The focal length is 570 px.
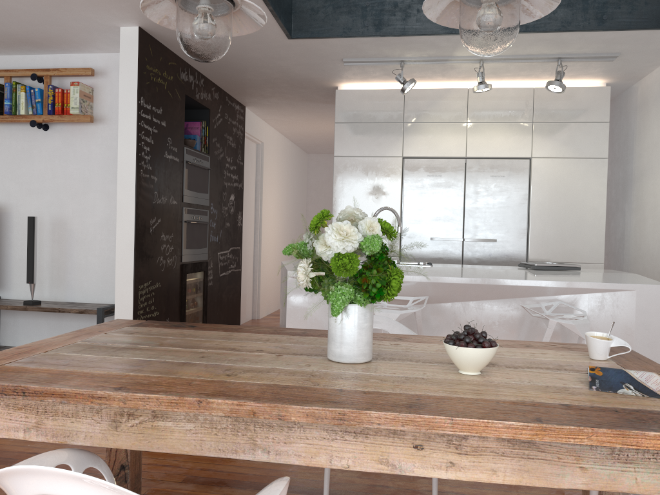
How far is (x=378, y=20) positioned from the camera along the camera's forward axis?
13.1 ft

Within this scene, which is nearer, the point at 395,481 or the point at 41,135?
the point at 395,481

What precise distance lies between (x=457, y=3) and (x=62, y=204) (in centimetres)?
396

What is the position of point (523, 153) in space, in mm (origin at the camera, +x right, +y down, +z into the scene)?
(1710, -828, 5045)

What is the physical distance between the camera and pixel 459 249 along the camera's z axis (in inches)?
203

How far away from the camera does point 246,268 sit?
695cm

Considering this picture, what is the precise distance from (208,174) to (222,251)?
86cm

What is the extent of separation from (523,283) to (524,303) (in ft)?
0.42

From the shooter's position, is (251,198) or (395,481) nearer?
(395,481)

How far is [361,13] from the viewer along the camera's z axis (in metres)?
4.02

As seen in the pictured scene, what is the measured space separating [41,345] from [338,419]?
1048 mm

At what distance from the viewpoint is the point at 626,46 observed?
4098mm

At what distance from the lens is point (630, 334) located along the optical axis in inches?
123

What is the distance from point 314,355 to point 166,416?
52cm

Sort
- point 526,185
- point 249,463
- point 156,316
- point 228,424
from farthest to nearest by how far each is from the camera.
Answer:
point 526,185 > point 156,316 > point 249,463 > point 228,424

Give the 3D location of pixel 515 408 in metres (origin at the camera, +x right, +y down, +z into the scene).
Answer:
(0.40, 0.34, 1.22)

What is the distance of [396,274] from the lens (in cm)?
161

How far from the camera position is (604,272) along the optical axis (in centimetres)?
361

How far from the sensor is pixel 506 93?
5.06m

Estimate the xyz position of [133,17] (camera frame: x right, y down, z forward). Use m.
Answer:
(-1.31, -1.53, 3.81)

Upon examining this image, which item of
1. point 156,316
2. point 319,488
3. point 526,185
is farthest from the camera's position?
point 526,185

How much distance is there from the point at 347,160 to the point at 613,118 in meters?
2.69

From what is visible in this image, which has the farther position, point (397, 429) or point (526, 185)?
point (526, 185)
